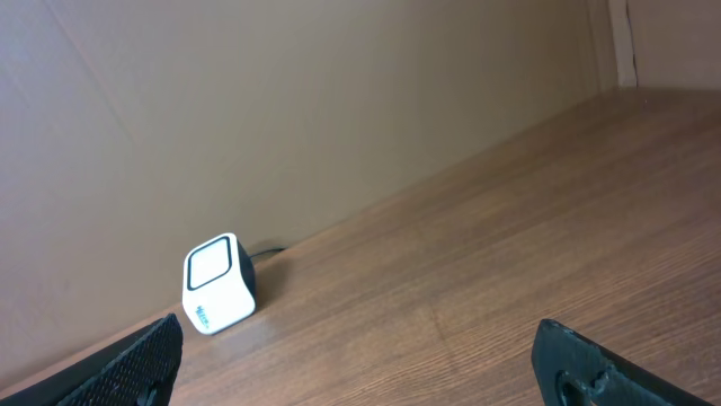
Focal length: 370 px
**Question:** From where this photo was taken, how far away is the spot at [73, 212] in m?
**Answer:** Around 0.572m.

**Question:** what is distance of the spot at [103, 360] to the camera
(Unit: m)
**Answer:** Around 0.069m.

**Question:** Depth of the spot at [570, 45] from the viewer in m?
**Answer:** Around 0.596m.

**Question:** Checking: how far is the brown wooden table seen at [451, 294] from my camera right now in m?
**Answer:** Around 0.368m.

